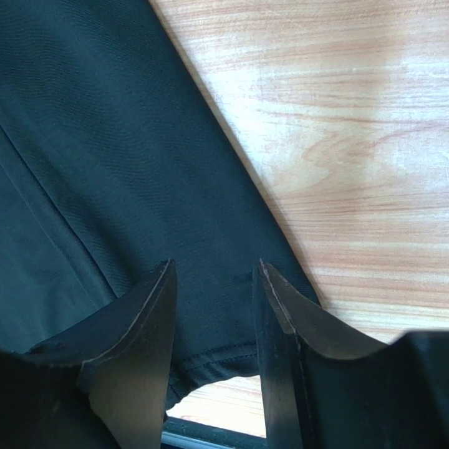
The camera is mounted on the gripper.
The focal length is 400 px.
how far is the hand from the dark fabric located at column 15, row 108 at the finger tips Answer: It measures 14.9 cm.
